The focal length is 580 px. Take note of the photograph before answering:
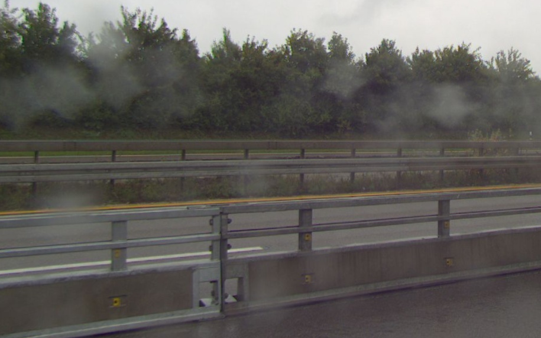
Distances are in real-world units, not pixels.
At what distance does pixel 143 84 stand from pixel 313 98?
37.5 feet

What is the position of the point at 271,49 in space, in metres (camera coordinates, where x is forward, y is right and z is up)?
(40.88, 0.08, 8.06)

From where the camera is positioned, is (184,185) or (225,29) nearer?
(184,185)

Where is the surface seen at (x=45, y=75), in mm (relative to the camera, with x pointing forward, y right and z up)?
(35944, -12593, 5197)

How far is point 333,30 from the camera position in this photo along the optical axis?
41476mm

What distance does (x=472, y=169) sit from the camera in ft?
50.2

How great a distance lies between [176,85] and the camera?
3862 cm

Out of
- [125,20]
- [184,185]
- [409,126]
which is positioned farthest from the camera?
[409,126]

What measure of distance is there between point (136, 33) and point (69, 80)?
15.1ft

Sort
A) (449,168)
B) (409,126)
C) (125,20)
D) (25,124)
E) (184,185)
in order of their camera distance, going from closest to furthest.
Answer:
(184,185)
(449,168)
(25,124)
(125,20)
(409,126)

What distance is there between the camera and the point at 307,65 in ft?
133

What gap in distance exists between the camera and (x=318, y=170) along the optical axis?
1449cm

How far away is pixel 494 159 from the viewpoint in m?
15.3

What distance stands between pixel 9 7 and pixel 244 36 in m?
13.5

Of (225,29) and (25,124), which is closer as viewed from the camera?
(25,124)

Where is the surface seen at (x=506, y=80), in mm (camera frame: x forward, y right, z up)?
(47720, 20453, 7312)

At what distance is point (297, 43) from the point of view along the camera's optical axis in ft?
137

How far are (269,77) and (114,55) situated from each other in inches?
385

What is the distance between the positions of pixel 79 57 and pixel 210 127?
8.64 meters

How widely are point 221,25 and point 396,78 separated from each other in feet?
43.3

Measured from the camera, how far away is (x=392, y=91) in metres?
43.5

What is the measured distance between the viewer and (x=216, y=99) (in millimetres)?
37423

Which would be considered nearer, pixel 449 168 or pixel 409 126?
pixel 449 168
